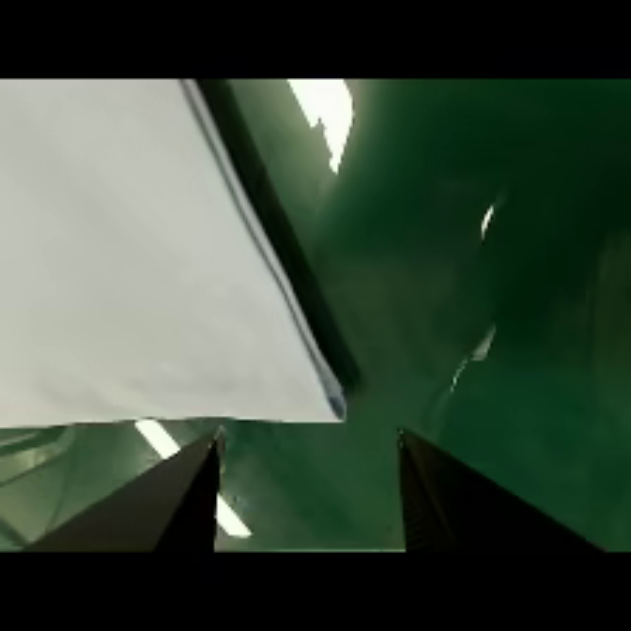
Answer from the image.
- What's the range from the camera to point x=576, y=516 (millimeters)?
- 248 millimetres
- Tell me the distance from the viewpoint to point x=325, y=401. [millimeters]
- 243 millimetres
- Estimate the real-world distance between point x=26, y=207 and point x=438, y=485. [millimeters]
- 168 millimetres
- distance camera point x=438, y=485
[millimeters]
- 129 millimetres
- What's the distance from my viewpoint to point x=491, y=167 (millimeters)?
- 170 millimetres
